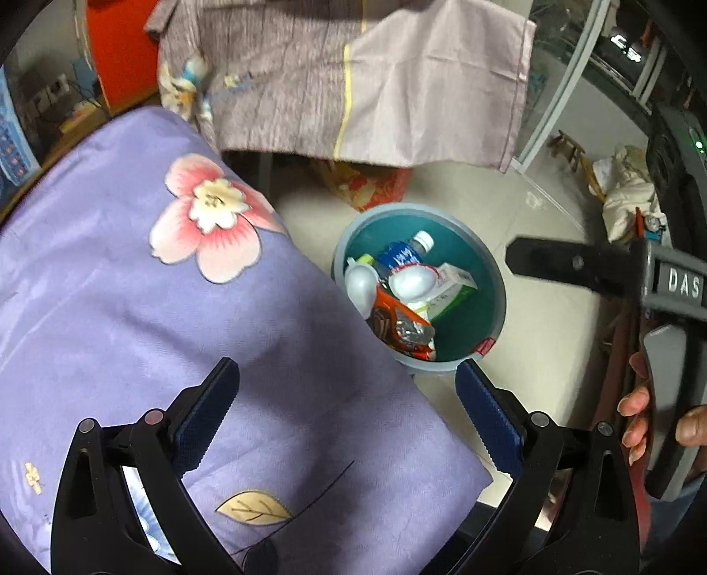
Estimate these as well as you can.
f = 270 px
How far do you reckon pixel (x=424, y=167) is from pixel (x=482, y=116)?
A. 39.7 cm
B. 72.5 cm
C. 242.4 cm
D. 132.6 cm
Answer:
B
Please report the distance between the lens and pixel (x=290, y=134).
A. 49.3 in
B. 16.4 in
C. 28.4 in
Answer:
B
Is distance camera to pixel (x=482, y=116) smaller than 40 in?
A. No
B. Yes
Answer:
B
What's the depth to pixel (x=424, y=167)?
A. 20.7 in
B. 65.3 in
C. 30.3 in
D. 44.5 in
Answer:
D
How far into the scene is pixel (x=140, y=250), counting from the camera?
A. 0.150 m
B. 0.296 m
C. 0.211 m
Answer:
C
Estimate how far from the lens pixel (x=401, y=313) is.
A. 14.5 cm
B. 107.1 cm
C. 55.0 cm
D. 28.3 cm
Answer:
D
